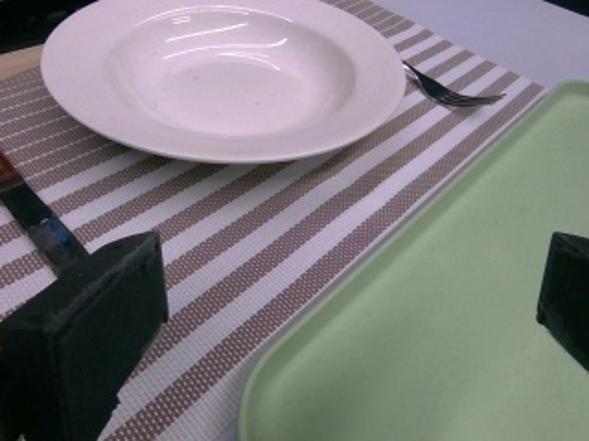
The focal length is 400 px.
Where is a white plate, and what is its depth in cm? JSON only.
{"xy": [229, 81], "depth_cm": 26.8}
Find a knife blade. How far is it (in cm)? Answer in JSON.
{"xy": [54, 241], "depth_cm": 17.6}
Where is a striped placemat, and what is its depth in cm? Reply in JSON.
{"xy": [269, 226], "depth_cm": 19.9}
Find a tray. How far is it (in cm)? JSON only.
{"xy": [420, 359], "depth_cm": 16.0}
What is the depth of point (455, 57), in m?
0.349
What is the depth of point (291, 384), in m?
0.147
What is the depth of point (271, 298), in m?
0.173
